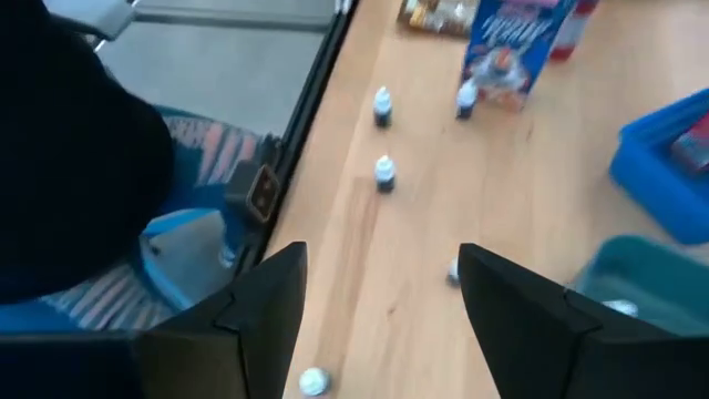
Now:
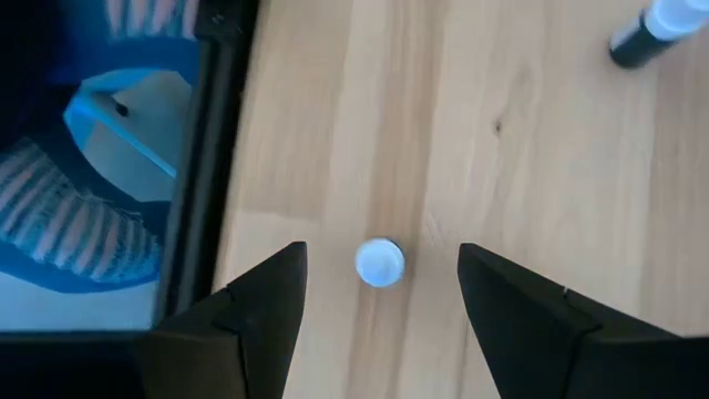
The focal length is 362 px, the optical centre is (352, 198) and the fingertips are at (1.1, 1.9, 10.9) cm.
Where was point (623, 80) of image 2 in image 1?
[453, 295]
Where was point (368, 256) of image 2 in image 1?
[306, 377]
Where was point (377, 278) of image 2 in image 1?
[309, 390]
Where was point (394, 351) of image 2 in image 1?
out of view
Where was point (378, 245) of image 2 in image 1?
[313, 371]
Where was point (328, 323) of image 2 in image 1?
out of view
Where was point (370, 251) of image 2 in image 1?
[308, 374]
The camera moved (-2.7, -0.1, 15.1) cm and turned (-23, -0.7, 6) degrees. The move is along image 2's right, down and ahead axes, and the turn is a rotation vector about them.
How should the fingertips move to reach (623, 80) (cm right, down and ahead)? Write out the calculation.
In image 1: (453, 295)
Lens distortion: small
Without the rotation = (453, 295) rotated by (23, 0.7, -6) degrees = (458, 136)
Disparity in x = 458 − 623 = -165 px
Pixels from centre = 458 − 352 = 106 px
Depth = (focal length × move right − pixels from centre × move ahead) ÷ disparity = (362 × (-2.7) − 106 × 15.1) ÷ (-165) = (-977.4 − 1600.6) ÷ (-165) = -2578 ÷ (-165) = 15.6 cm
Right of the camera ≈ 11.8 cm
Down from the camera ≈ -5.2 cm
From the fingertips = (right, down, depth) − fingertips = (11.8, -5.2, 15.6) − (1.1, 1.9, 10.9) = (10.7, -7.1, 4.7) cm
Between the fingers? no
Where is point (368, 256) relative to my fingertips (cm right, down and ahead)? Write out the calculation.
In image 1: (306, 377)
Lens distortion: small
Without the rotation = (306, 377) rotated by (23, 0.7, -6) degrees = (325, 222)
Disparity in x = 325 − 368 = -43 px
Pixels from centre = 325 − 352 = -27 px
Depth = (focal length × move right − pixels from centre × move ahead) ÷ disparity = (362 × (-2.7) − (-27) × 15.1) ÷ (-43) = (-977.4 − (-407.7)) ÷ (-43) = -569.7 ÷ (-43) = 13.2 cm
Right of the camera = (x − centre x) × depth ÷ focal length = (368 − 352) × 13.2 ÷ 362 = 0.6 cm
Down from the camera = (y − centre y) × depth ÷ focal length = (256 − 198) × 13.2 ÷ 362 = 2.1 cm
From the fingertips = (right, down, depth) − fingertips = (0.6, 2.1, 13.2) − (1.1, 1.9, 10.9) = (-0.5, 0.2, 2.3) cm
Between the fingers? no
